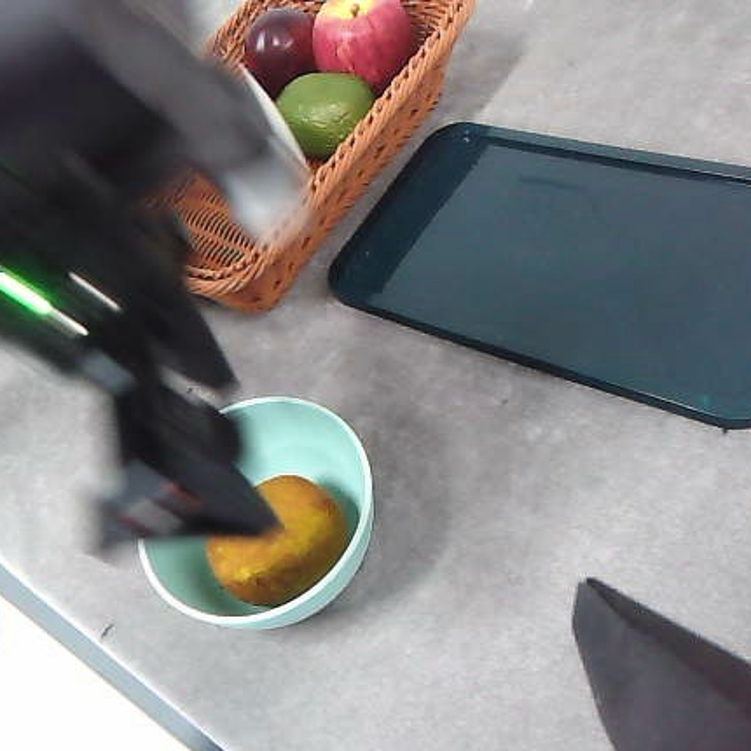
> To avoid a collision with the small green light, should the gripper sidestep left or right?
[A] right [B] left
A
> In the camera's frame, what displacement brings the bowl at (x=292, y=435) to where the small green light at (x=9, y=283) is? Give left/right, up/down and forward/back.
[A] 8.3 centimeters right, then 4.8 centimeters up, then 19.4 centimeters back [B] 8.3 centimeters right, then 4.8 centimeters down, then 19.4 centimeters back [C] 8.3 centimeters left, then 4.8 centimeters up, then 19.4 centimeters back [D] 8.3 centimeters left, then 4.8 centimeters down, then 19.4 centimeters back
C
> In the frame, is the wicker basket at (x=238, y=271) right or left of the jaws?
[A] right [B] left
B
